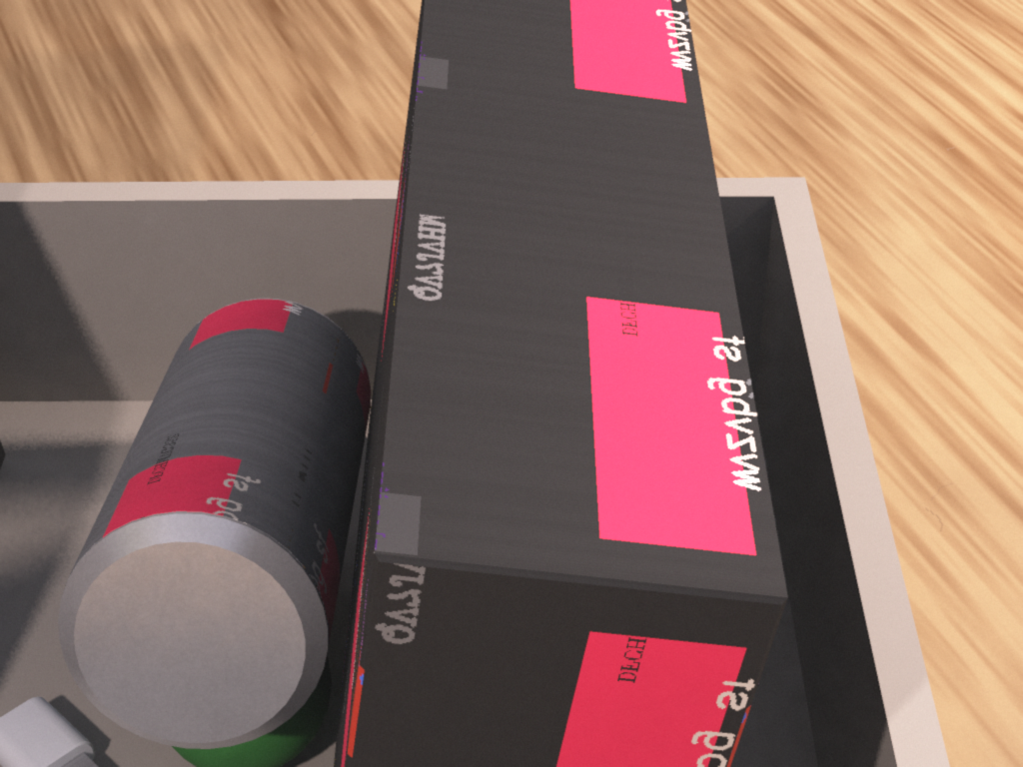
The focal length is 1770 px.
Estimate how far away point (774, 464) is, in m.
0.498
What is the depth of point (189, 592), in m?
0.340
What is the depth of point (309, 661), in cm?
34.7
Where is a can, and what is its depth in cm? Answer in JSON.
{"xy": [224, 532], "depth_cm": 33.8}
